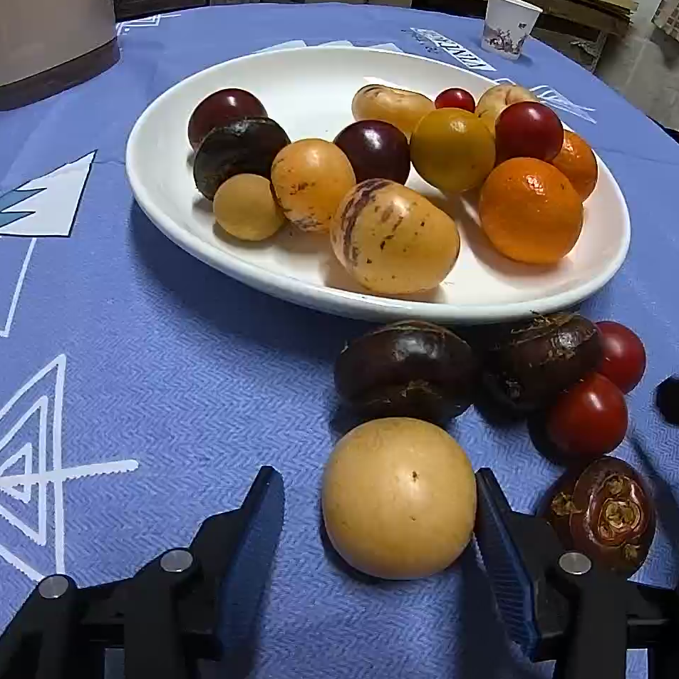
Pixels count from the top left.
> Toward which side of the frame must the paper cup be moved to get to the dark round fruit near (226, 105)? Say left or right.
Left
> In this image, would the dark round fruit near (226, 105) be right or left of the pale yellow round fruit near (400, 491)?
Left
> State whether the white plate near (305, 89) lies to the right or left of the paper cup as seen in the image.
Left
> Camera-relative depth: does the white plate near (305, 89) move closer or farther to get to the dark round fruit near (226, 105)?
Closer
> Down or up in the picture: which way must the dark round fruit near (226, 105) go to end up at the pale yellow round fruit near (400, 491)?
Down
